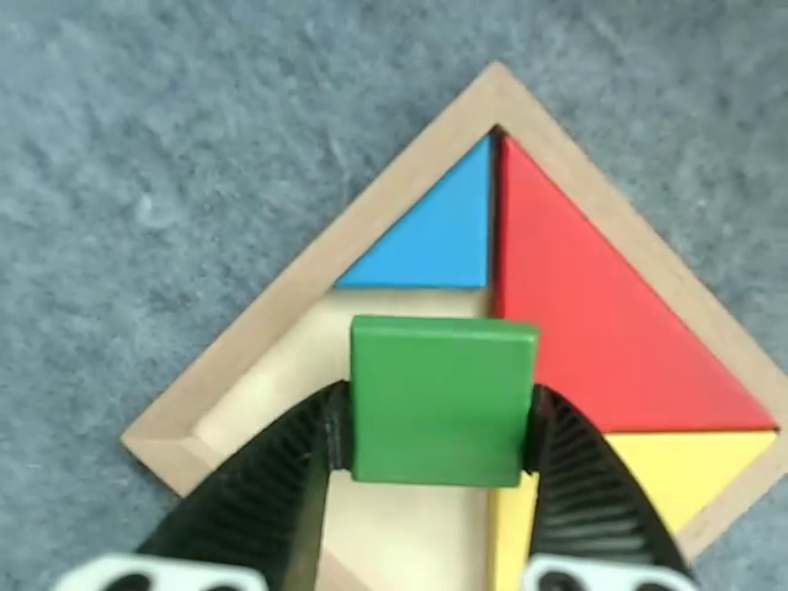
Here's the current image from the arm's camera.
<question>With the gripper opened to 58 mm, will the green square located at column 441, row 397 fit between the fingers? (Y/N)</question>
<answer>Y.</answer>
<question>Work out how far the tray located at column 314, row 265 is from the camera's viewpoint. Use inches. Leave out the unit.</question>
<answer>4.9</answer>
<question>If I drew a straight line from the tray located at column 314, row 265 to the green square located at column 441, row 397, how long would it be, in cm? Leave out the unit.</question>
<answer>4.1</answer>
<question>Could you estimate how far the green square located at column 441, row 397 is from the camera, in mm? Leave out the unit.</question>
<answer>108</answer>
